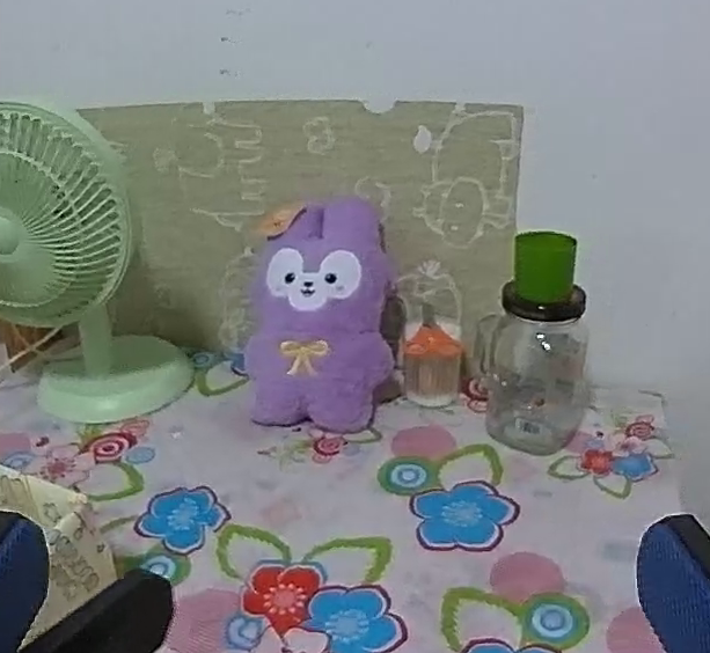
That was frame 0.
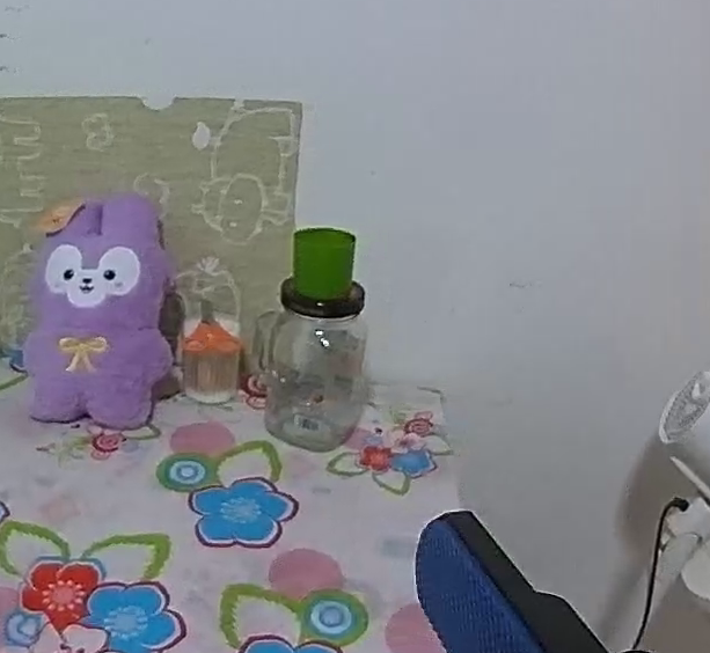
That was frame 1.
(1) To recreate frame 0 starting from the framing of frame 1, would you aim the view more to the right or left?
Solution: left
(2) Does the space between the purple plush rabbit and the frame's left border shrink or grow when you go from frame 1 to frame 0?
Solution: grow
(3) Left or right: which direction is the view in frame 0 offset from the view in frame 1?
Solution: left
